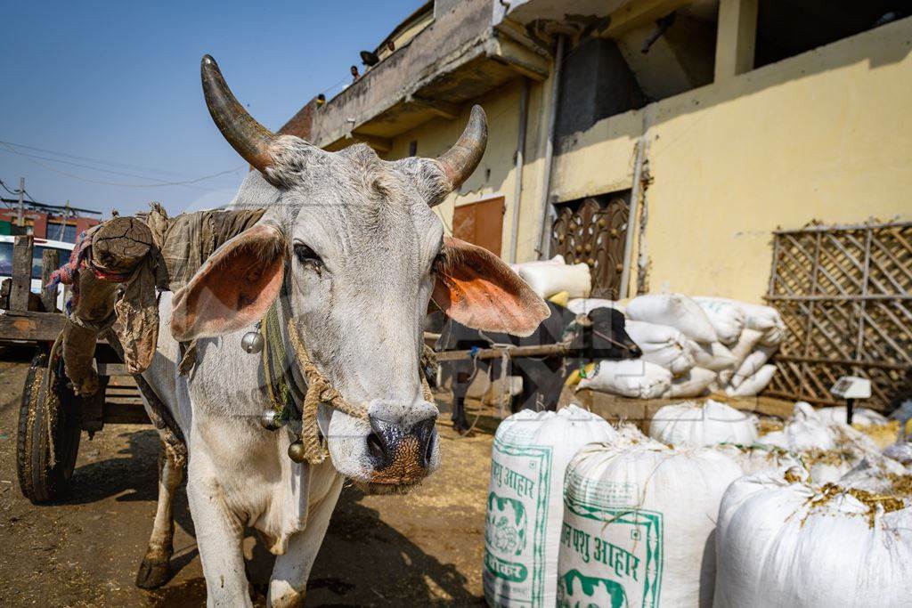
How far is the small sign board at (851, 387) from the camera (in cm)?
391.4
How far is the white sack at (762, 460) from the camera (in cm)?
233.6
